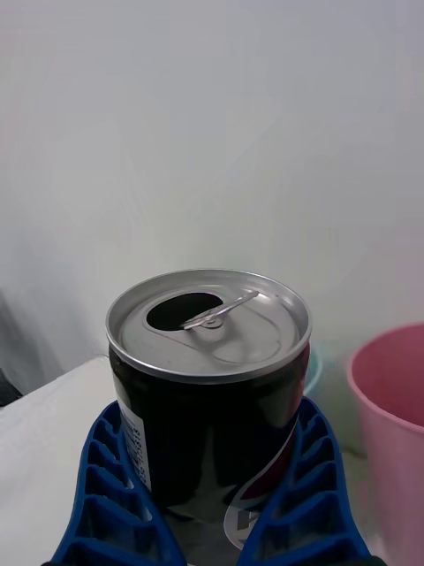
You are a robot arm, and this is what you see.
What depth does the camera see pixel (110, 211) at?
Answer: 70.0 cm or so.
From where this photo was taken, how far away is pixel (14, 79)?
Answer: It's about 75.9 cm away.
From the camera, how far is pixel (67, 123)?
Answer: 68.2 cm.
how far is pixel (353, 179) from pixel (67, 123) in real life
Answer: I'd say 58.3 cm.
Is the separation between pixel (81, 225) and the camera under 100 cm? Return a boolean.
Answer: true
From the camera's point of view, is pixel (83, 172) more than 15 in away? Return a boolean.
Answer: true
